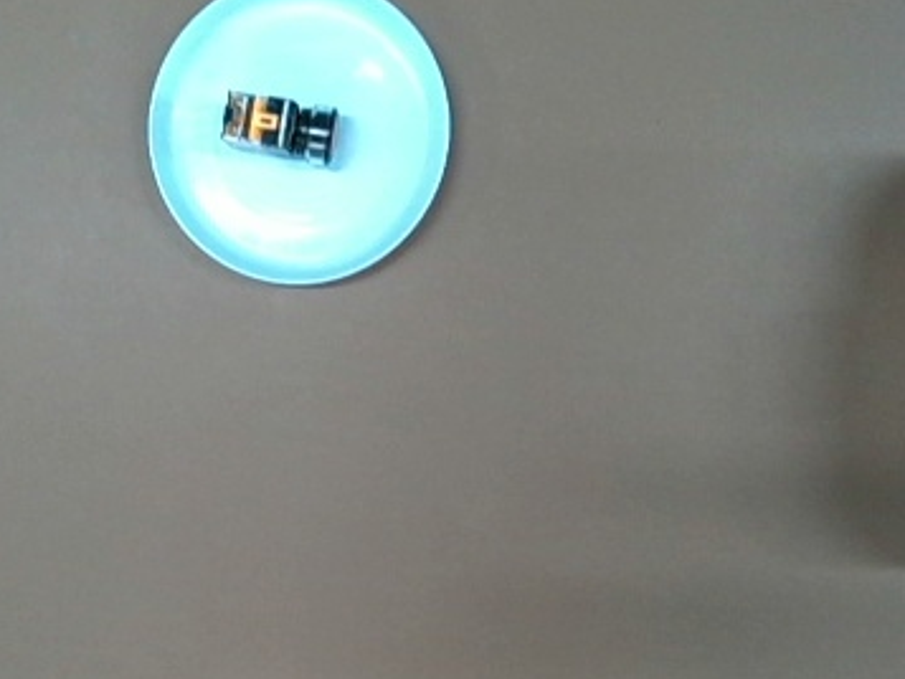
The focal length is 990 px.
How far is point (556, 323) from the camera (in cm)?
61.9
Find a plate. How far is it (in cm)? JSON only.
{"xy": [305, 36], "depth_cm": 60.2}
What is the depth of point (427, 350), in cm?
62.6
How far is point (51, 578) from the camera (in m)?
0.66
